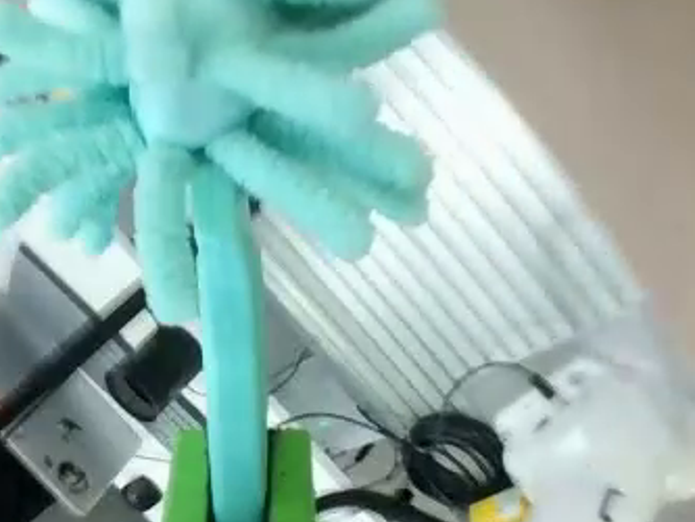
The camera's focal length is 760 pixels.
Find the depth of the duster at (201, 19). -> ~0.096 m.
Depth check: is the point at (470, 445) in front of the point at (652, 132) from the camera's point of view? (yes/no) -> No.
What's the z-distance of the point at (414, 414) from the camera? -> ~0.918 m.
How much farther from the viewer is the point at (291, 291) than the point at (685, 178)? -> ~0.471 m.
